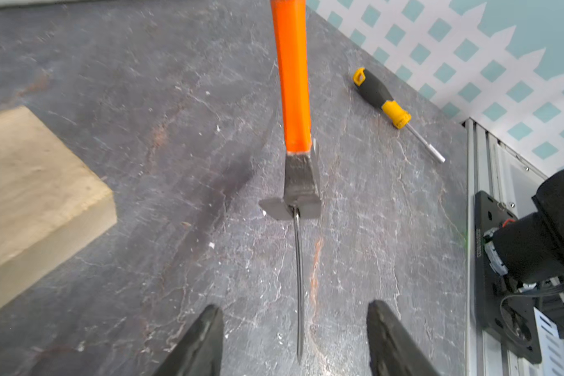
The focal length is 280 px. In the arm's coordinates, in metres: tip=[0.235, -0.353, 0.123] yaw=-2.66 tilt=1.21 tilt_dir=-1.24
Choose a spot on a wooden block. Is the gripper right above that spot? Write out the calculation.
Wooden block: at (1, 203)
Going straight down, the gripper lands at: (227, 366)
Offset right in the image ≈ -0.133 m
Offset up in the image ≈ 0.054 m
Image right, in the arm's axes = (cos(yaw), sin(yaw)) = (cos(-2.66), sin(-2.66)) = (-0.886, -0.463)
Image up, in the arm's axes = (-sin(yaw), cos(yaw)) = (0.463, -0.886)
Move = offset right × image right + offset up × image up = -0.133 × (-0.886, -0.463) + 0.054 × (0.463, -0.886) = (0.143, 0.014) m
Target = tip + move = (0.235, -0.353) + (0.143, 0.014) = (0.378, -0.339) m
Length of the move = √(0.143² + 0.014²) = 0.144 m
Lined up (within 0.02 m)? 0.144 ≥ 0.02, so no
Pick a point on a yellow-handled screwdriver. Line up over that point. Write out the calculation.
Yellow-handled screwdriver: at (371, 88)
Going straight down, the gripper lands at: (227, 366)
Offset right in the image ≈ 0.160 m
Offset up in the image ≈ 0.328 m
Image right, in the arm's axes = (cos(yaw), sin(yaw)) = (cos(-2.66), sin(-2.66)) = (-0.886, -0.463)
Image up, in the arm's axes = (-sin(yaw), cos(yaw)) = (0.463, -0.886)
Move = offset right × image right + offset up × image up = 0.160 × (-0.886, -0.463) + 0.328 × (0.463, -0.886) = (0.010, -0.365) m
Target = tip + move = (0.235, -0.353) + (0.010, -0.365) = (0.245, -0.718) m
Length of the move = √(0.010² + (-0.365)²) = 0.365 m
Already lined up (within 0.02 m)? 0.365 ≥ 0.02, so no
